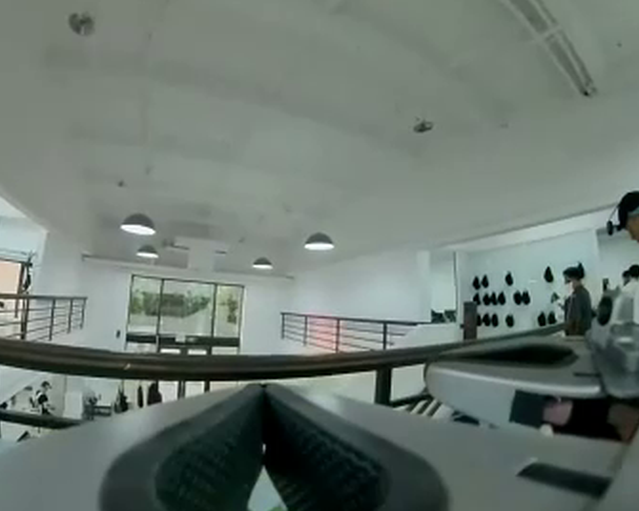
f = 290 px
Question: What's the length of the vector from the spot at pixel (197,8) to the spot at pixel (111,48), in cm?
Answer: 105.3 cm

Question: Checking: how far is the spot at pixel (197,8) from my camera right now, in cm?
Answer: 181.6 cm

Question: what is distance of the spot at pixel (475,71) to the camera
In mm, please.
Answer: 2655 mm

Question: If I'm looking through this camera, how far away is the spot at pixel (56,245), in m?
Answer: 3.958 m

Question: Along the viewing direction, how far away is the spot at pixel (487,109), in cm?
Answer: 322.8 cm

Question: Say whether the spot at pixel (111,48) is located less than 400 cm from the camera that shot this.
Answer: yes

